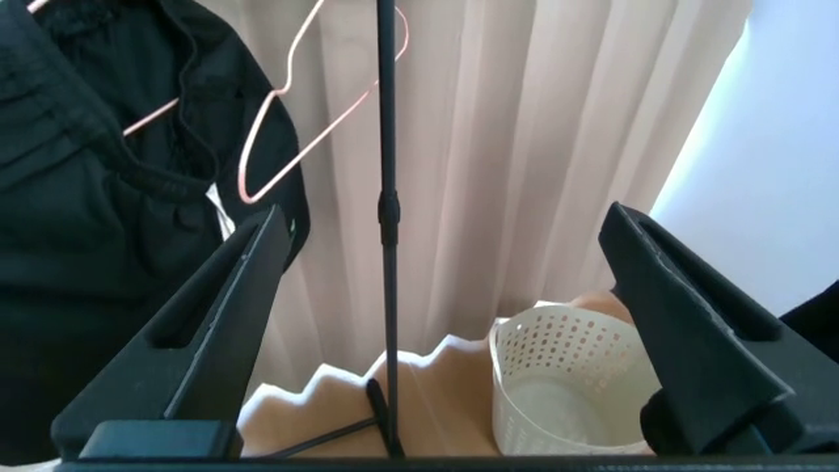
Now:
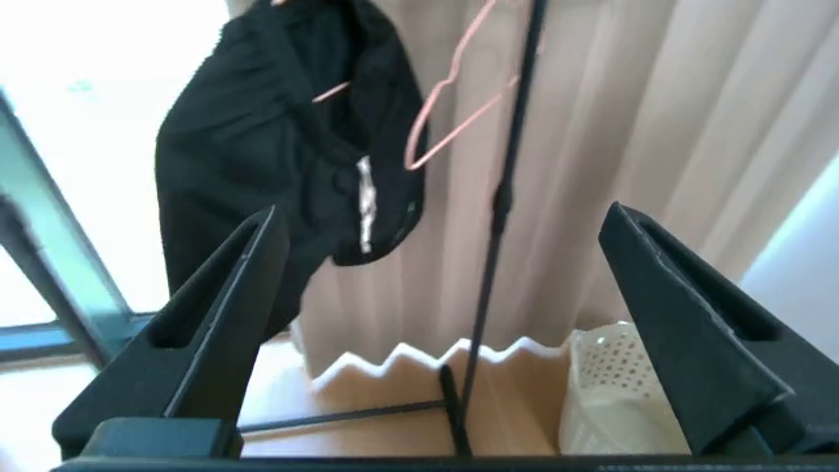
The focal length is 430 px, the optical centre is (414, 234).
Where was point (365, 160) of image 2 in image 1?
[212, 189]
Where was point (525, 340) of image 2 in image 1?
[450, 338]
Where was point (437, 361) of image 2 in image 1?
[362, 377]
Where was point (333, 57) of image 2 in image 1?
[153, 69]
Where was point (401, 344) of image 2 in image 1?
[323, 365]
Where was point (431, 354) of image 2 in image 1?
[356, 371]
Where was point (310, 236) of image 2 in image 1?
[160, 288]
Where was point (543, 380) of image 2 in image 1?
[472, 377]
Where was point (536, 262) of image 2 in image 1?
[446, 261]
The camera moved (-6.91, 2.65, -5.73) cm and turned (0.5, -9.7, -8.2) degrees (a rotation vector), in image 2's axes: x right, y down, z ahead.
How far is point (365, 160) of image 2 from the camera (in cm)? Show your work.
In image 1: (212, 189)
Lens distortion: small
Corrected for the turn = (212, 189) rotated by (-0.5, 9.7, 8.2) degrees = (302, 174)
Parallax in x = 302 - 365 = -63 px
Pixels from centre = 302 - 414 = -112 px
Depth = (focal length * move right - pixels from centre * move ahead) / parallax = (430 * (-6.91) - (-112) * (-5.73)) / (-63) = (-2971.3 - 641.76) / (-63) = -3613.06 / (-63) = 57.4 cm
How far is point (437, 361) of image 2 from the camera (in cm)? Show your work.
In image 1: (362, 377)
Lens distortion: small
Corrected for the turn = (362, 377) rotated by (-0.5, 9.7, 8.2) degrees = (415, 376)
Parallax in x = 415 - 437 = -22 px
Pixels from centre = 415 - 414 = 1 px
Depth = (focal length * move right - pixels from centre * move ahead) / parallax = (430 * (-6.91) - 1 * (-5.73)) / (-22) = (-2971.3 - (-5.73)) / (-22) = -2965.57 / (-22) = 134.8 cm
